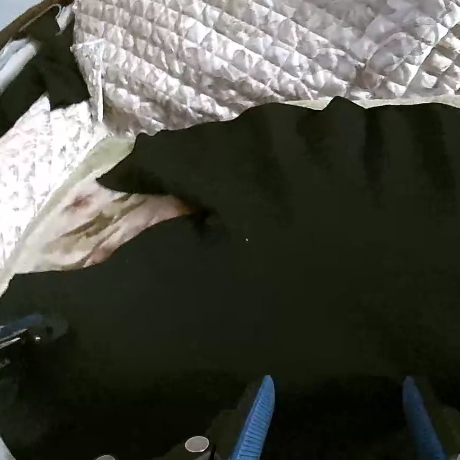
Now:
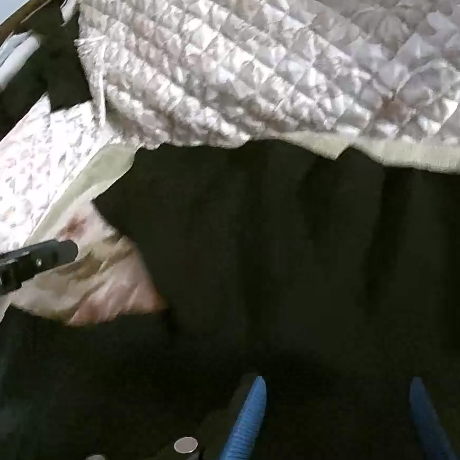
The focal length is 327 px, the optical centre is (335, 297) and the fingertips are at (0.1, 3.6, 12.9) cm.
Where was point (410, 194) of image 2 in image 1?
[389, 119]
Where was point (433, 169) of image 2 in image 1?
[405, 104]
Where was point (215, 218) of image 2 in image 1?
[220, 169]
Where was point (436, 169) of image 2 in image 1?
[408, 104]
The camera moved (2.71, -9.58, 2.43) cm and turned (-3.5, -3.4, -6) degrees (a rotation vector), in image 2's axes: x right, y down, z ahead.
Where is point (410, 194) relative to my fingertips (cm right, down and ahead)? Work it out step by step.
Match in image 1: (389, 119)
Lens distortion: too large to triangulate
Depth ≈ 21.8 cm
Right of the camera ≈ 5.3 cm
Down from the camera ≈ -7.3 cm
Offset = (right, down, depth) - fingertips = (5.3, -7.3, 21.8) - (0.1, 3.6, 12.9) = (5.2, -10.9, 8.9) cm
Between the fingers? no
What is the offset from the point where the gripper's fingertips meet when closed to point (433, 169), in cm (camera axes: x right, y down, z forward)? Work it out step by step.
Match in image 1: (405, 104)
Lens distortion: too large to triangulate
Depth ≈ 24.1 cm
Right of the camera ≈ 7.9 cm
Down from the camera ≈ -10.4 cm
Offset = (right, down, depth) - fingertips = (7.9, -10.4, 24.1) - (0.1, 3.6, 12.9) = (7.8, -14.0, 11.2) cm
Between the fingers? no
